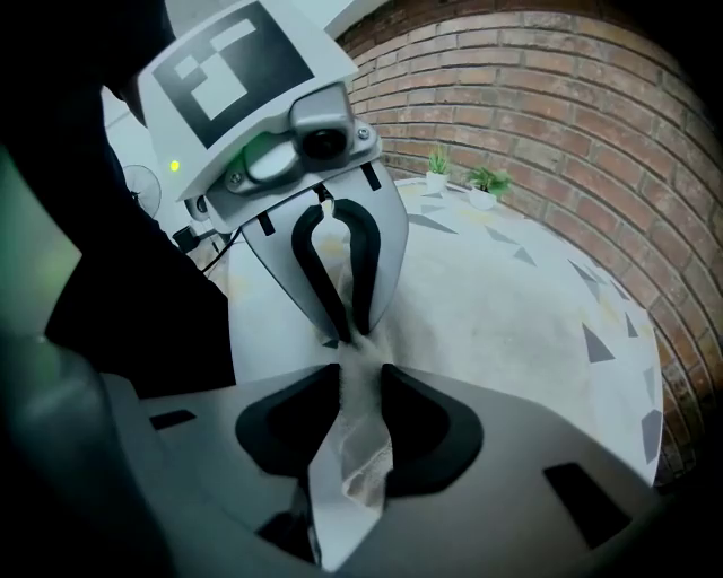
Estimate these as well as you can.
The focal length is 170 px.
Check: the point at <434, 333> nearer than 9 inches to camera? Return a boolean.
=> true
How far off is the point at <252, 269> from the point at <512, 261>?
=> Close to 14.5 inches.
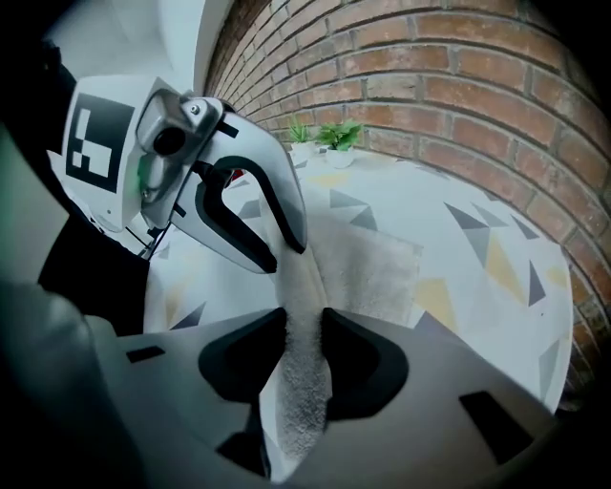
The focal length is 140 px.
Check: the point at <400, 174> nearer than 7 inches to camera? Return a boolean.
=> false
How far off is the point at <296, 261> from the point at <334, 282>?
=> Close to 1.7 inches.
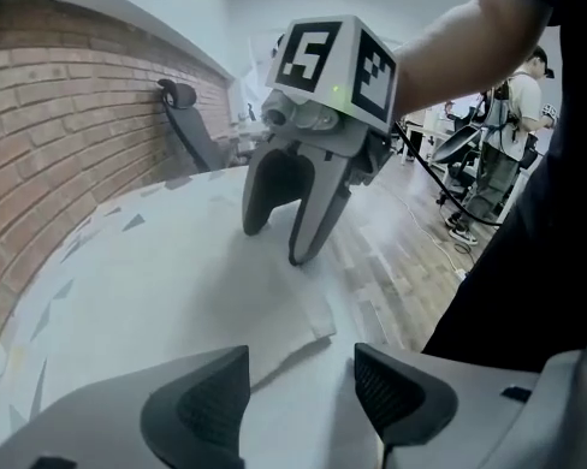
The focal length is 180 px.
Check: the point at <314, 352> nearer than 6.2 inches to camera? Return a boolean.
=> true
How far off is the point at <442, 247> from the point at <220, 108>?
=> Close to 104.4 inches.
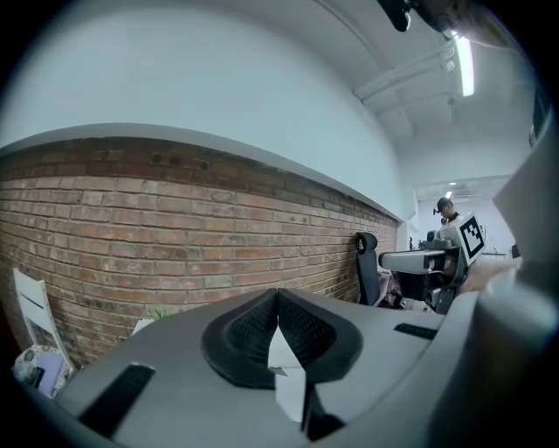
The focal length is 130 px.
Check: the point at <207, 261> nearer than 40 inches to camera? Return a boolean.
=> true
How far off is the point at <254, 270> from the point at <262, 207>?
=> Close to 11.3 inches.
